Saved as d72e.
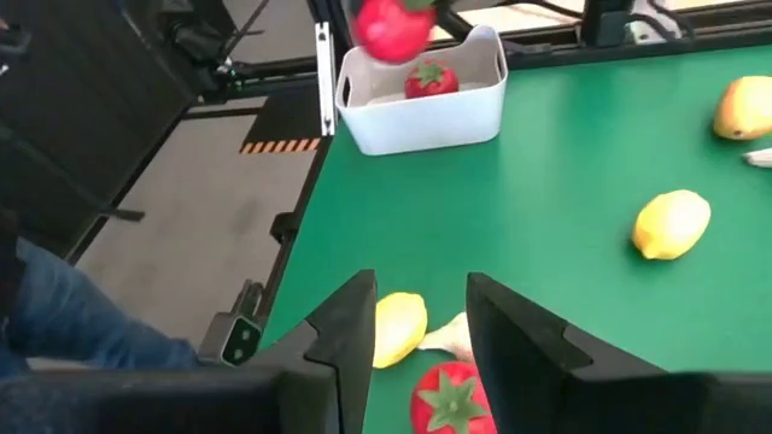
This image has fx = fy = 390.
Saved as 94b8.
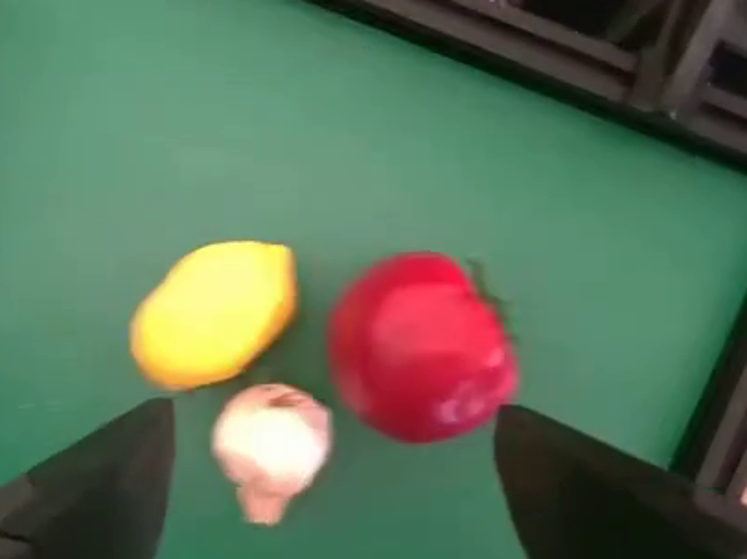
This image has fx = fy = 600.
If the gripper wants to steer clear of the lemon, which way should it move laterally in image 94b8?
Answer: Right.
